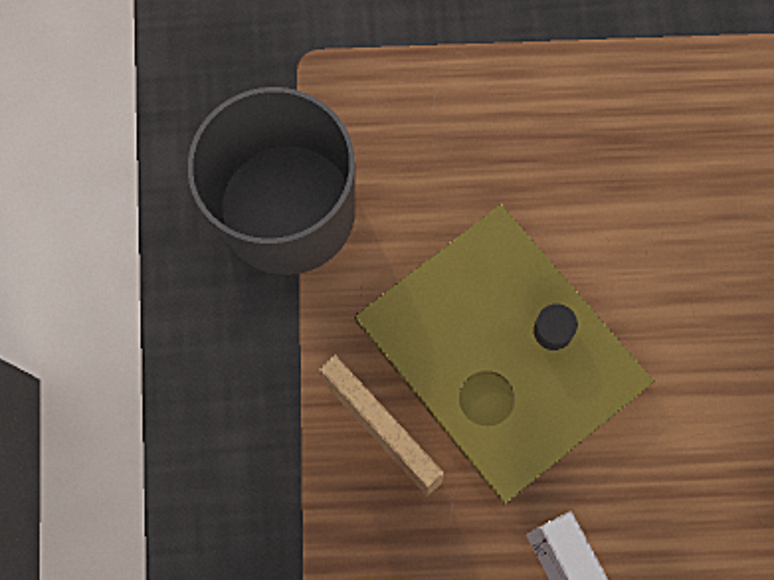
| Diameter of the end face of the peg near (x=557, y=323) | 0.7in |
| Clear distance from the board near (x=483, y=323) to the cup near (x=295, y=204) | 1.1in |
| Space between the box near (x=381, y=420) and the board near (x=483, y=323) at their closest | 0.6in |
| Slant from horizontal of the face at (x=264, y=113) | 87 deg |
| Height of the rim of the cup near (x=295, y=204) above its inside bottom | 1.9in |
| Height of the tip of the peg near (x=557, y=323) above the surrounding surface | 0.5in |
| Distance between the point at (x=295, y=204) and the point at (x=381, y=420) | 4.6in |
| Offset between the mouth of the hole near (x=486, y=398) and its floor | 0.2in |
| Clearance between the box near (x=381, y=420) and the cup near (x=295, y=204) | 1.9in |
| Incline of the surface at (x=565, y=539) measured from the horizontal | 0 deg |
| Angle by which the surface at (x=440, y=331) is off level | 0 deg |
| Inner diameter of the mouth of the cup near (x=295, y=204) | 2.5in |
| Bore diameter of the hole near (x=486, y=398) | 0.9in |
